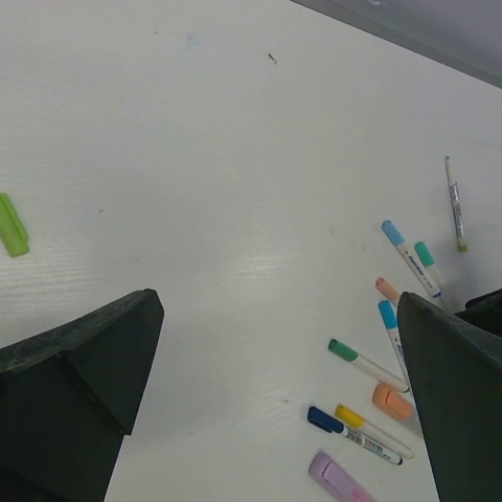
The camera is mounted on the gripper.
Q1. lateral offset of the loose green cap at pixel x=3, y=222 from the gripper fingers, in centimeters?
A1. 17.2 cm left

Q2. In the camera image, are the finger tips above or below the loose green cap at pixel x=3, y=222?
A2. below

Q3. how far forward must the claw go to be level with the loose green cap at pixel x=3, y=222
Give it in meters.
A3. roughly 0.087 m

